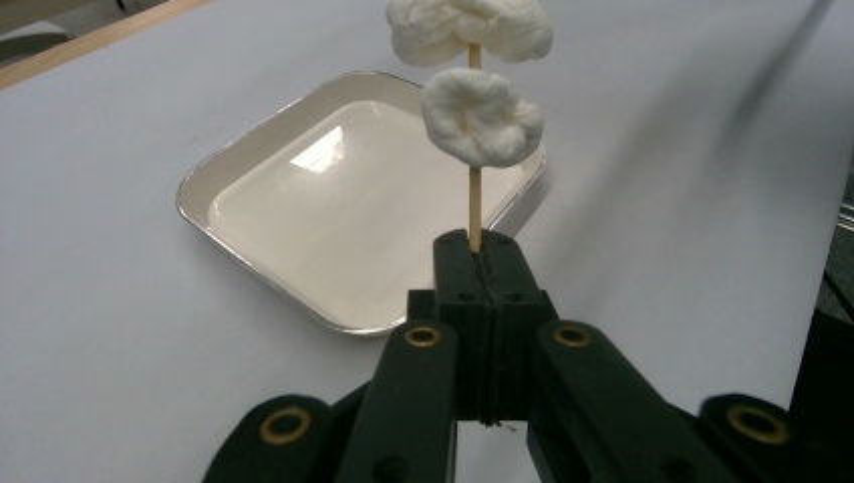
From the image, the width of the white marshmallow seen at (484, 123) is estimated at 0.027 metres.
